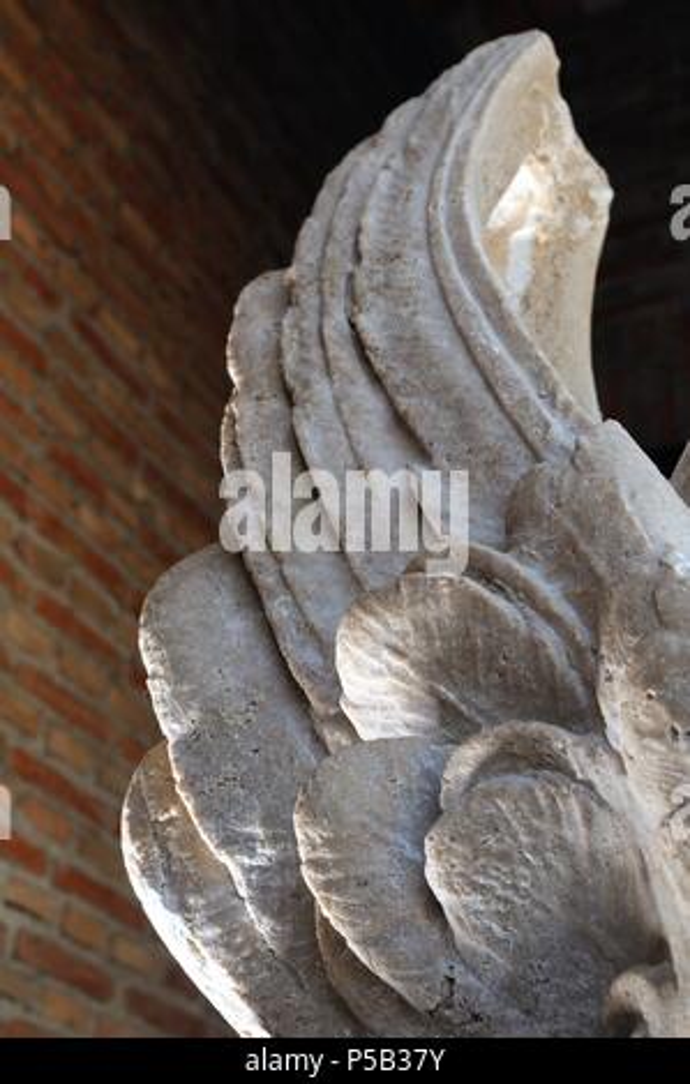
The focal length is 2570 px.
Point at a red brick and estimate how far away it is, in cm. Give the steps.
Location: (63, 702)
Opposite edges: (19, 670), (107, 734)
Span in the image = √((107 − 19)² + (734 − 670)²) = 109 px
Physical span ≈ 20.0 cm
Distance from the camera = focal length × physical span / span in the image = 2570 × 20.0 / 109 = 471.6 cm
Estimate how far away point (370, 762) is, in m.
2.449
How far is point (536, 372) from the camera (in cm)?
258.4
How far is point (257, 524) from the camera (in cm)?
262.0
